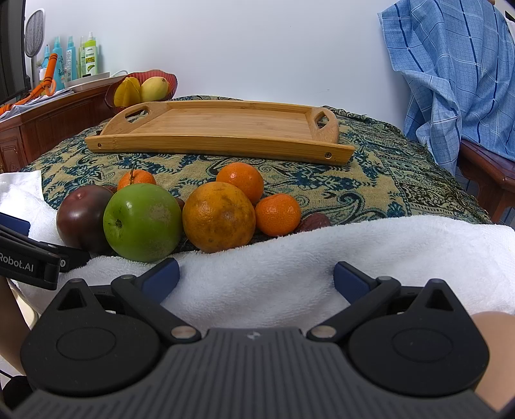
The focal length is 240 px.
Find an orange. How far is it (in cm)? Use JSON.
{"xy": [240, 175], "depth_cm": 19.2}
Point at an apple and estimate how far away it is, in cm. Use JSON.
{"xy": [142, 216], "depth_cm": 13.8}
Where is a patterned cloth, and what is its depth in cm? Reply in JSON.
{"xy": [424, 45], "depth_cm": 47.2}
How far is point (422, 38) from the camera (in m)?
0.464
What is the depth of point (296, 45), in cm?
62.9
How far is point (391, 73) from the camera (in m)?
0.615
